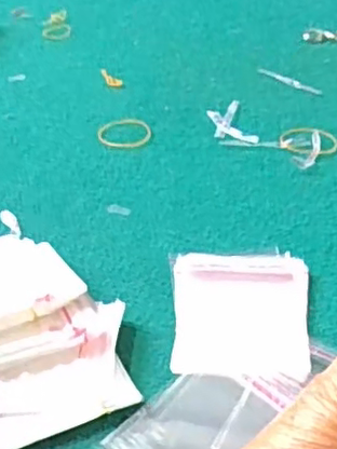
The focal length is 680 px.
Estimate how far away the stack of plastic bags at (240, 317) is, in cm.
41.0
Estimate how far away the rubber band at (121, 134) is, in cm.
57.5
